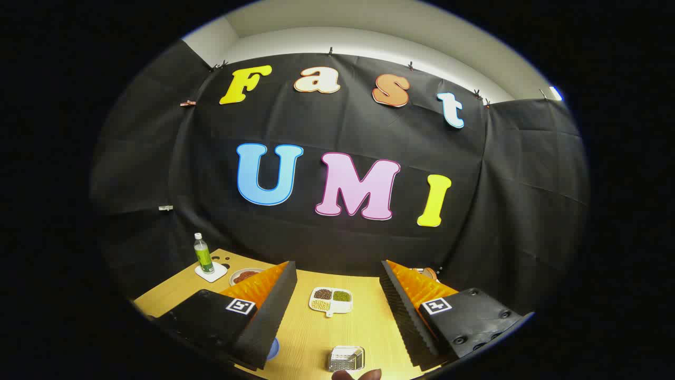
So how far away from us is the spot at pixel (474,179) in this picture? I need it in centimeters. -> ~71 centimeters
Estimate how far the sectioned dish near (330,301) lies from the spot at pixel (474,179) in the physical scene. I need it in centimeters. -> ~94 centimeters
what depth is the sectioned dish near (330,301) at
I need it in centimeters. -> ~53 centimeters
